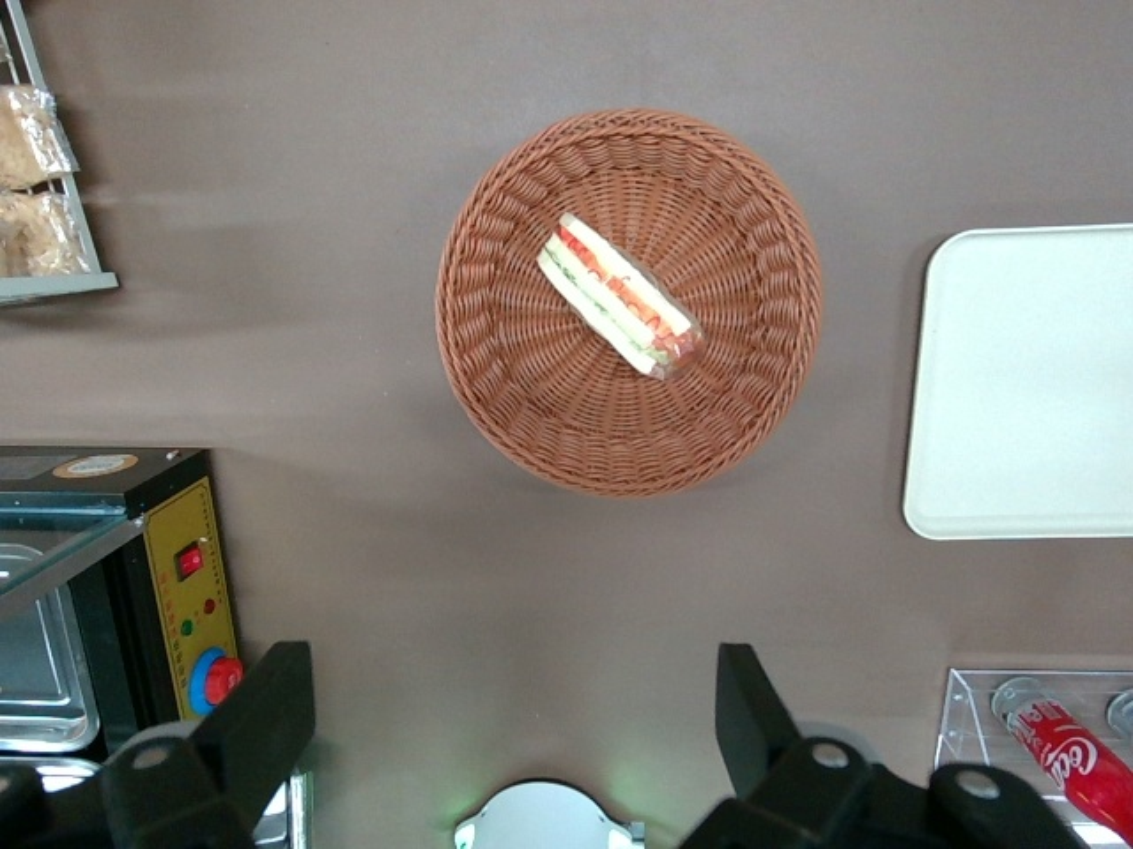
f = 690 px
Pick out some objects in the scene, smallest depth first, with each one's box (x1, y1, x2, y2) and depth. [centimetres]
- packaged bread: [538, 212, 705, 379]; 48.5 cm
- black toaster oven: [0, 446, 243, 762]; 52.8 cm
- red cola bottle: [991, 677, 1133, 845]; 53.3 cm
- brown wicker basket: [437, 110, 821, 497]; 53.7 cm
- packaged bread: [0, 193, 90, 276]; 55.2 cm
- white tray: [905, 225, 1133, 539]; 58.2 cm

